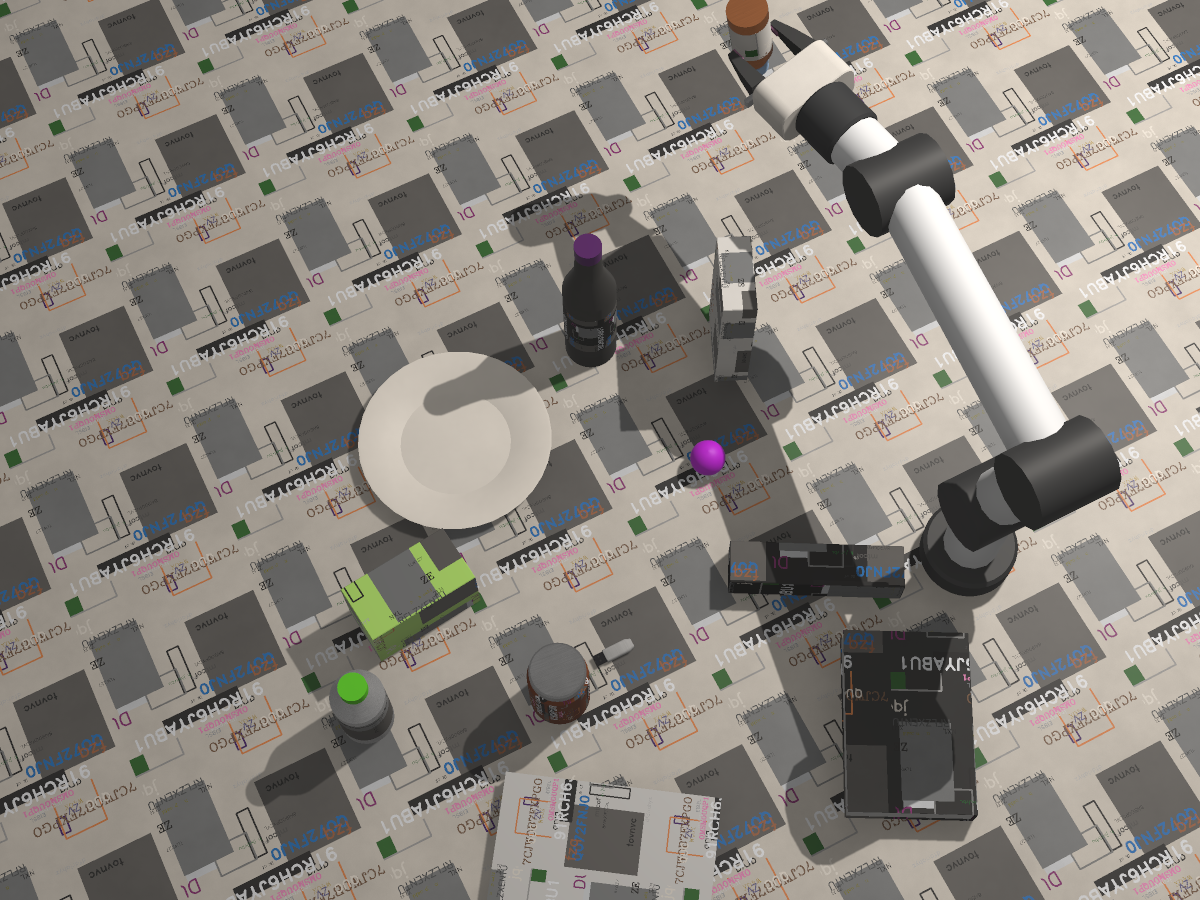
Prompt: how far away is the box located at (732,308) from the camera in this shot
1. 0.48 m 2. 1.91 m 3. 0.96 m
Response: 2. 1.91 m

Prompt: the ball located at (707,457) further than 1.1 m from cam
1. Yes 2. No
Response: 1. Yes

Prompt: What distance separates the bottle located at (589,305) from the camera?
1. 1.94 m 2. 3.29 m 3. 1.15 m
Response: 1. 1.94 m

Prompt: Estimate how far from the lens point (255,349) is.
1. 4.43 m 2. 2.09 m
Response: 2. 2.09 m

